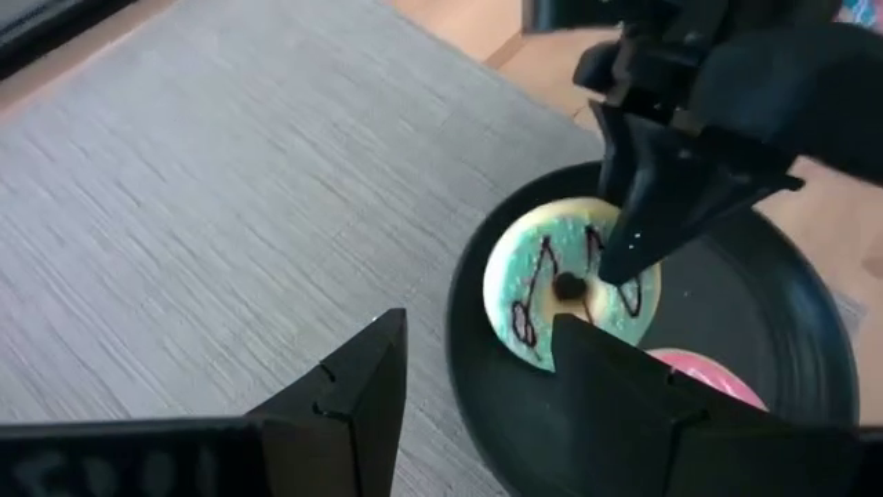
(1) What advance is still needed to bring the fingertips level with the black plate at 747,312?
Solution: 11.6 cm
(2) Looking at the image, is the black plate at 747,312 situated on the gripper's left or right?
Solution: right
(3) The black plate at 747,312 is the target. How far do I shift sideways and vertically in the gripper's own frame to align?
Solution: right by 15.1 cm and down by 5.6 cm
